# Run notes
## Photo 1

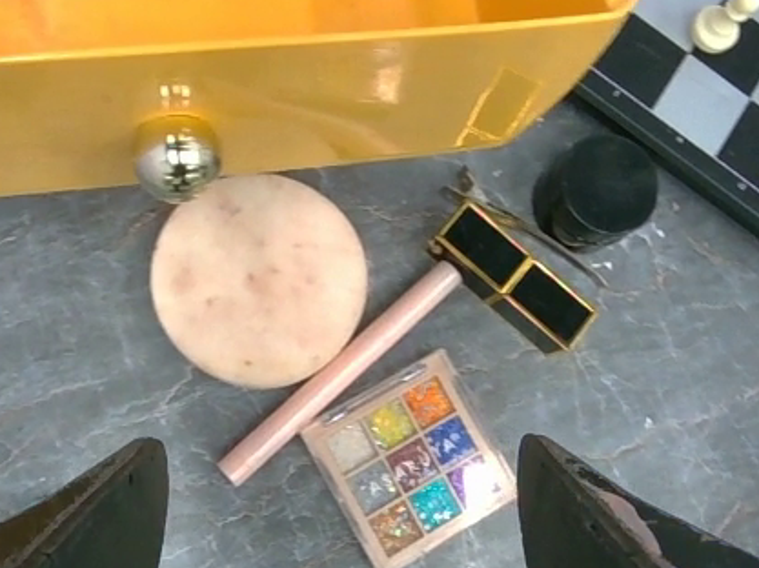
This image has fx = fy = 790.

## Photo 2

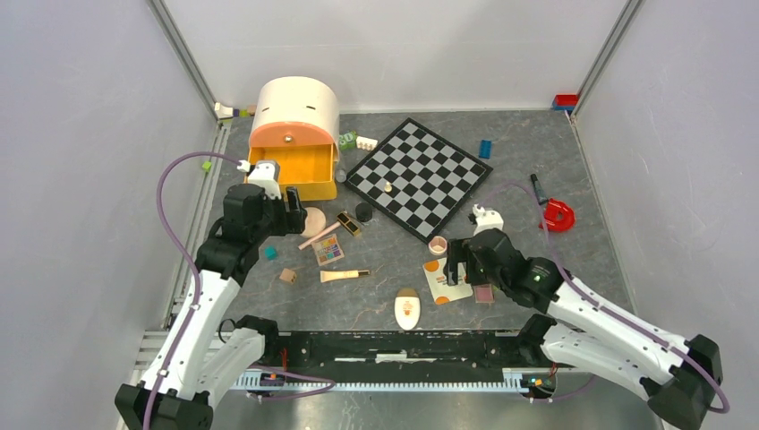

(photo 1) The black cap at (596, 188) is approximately 53 mm in width.
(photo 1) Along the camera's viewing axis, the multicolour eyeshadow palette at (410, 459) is 330 mm out.
